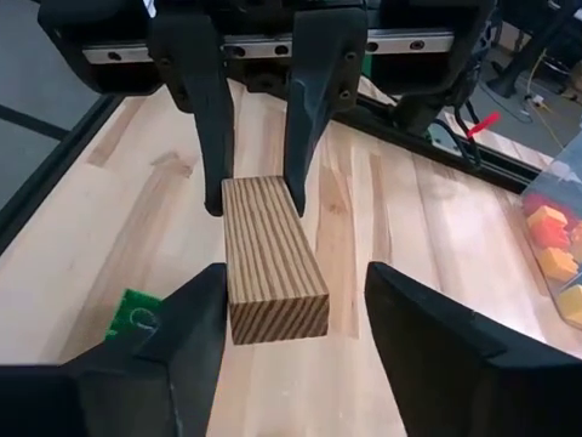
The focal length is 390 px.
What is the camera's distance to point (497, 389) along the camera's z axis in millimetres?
58

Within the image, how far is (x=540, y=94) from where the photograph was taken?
4.024 m

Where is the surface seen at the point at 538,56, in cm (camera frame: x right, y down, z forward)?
(228.6, -149.5, 374.1)

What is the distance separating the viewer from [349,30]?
0.151m

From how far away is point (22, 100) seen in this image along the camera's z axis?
1.471 m

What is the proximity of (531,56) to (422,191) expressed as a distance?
4037mm

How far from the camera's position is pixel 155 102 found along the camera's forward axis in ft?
1.420

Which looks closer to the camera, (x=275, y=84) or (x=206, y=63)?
(x=206, y=63)

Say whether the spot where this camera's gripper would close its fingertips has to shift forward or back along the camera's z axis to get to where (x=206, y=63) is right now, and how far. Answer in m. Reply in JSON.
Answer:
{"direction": "forward", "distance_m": 0.046}

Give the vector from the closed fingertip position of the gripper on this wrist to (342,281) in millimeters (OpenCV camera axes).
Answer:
(42, 39, 256)

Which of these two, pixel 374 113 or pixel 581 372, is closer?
pixel 581 372

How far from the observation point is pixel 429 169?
22.68 inches

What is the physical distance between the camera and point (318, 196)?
0.436 metres

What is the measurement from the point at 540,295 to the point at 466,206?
138mm

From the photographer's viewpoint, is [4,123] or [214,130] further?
[4,123]

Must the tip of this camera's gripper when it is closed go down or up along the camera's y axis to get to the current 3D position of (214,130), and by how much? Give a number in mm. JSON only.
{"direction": "up", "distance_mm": 52}

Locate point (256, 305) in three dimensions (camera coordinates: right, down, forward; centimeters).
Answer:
(-0.8, 2.0, 9.1)

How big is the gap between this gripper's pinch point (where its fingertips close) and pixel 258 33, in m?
0.120

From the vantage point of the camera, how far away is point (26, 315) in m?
0.239

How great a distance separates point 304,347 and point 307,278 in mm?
224

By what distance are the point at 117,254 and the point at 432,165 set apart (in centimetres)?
45.6

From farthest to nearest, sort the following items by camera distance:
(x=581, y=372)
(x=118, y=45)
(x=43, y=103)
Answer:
(x=43, y=103) → (x=118, y=45) → (x=581, y=372)

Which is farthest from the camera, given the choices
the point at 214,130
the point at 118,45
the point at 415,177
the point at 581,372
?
the point at 415,177

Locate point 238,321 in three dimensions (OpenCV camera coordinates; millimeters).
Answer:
(-12, 24, 92)

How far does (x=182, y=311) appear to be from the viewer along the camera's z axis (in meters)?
0.074

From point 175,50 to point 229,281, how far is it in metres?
0.105

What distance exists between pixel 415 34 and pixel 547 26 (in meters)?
4.349
